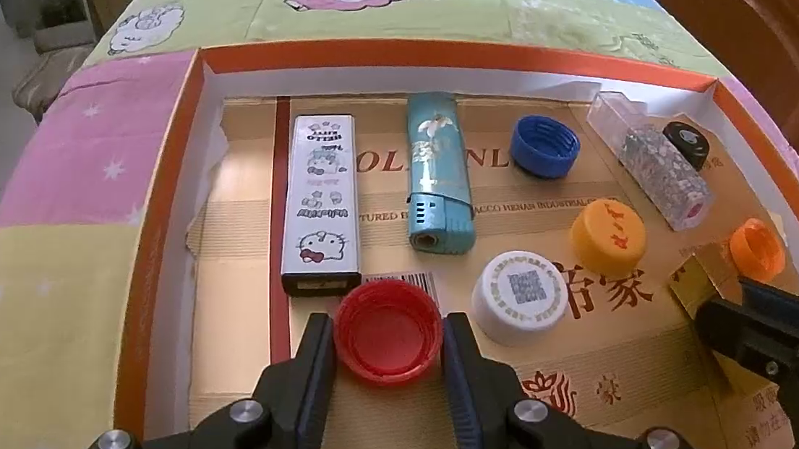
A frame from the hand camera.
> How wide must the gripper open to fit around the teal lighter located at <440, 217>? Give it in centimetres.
About 2.1 cm.
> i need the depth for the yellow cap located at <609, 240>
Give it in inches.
I'd say 5.7 in.
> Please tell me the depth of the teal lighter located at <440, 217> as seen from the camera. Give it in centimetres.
Roughly 14.7 cm.
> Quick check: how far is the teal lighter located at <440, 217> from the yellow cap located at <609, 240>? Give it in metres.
I get 0.063 m.
